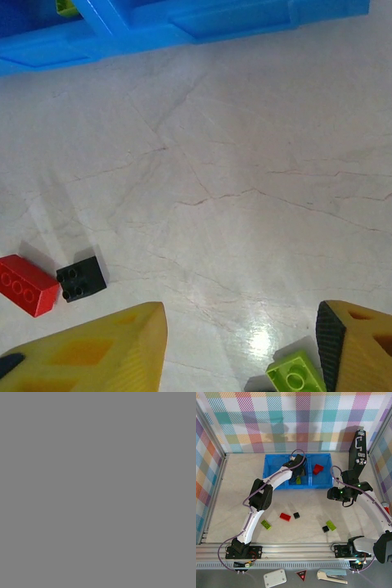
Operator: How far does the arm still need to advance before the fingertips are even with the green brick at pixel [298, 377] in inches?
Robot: 3.3
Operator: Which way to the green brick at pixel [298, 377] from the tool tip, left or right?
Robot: right
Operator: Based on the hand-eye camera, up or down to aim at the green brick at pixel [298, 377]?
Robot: down
